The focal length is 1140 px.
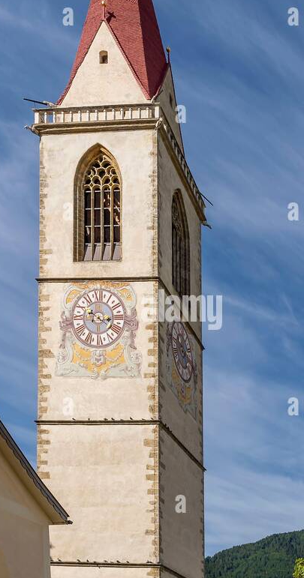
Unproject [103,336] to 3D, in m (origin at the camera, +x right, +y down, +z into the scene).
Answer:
(-1.52, 1.50, 36.05)

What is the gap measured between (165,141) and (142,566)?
47.7ft

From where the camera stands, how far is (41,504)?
19741mm

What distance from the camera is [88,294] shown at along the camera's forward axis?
3663 centimetres

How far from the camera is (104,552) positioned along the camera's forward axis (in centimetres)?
3361

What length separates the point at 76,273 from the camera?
36927mm

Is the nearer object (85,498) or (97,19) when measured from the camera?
(85,498)

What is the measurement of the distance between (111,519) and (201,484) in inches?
298

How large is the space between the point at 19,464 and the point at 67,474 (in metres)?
15.9

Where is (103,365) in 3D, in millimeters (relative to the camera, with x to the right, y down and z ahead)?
(-1507, 2401, 35696)

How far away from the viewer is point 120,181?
125 feet

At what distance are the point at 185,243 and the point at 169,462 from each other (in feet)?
31.9

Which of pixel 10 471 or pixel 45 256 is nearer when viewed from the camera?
pixel 10 471

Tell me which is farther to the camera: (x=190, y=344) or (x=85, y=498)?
(x=190, y=344)

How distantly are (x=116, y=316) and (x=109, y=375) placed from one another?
6.38ft

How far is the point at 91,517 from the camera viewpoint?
34013 millimetres

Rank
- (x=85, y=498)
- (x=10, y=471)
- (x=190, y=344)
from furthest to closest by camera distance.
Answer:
(x=190, y=344)
(x=85, y=498)
(x=10, y=471)

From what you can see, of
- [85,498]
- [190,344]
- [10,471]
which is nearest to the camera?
[10,471]

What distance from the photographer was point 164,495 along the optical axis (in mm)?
34981

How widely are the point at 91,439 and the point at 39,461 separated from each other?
1711 millimetres

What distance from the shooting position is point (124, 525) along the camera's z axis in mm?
33913

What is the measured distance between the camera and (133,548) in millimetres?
33625

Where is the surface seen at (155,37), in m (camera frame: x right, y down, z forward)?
(0.12, -9.59, 43.91)
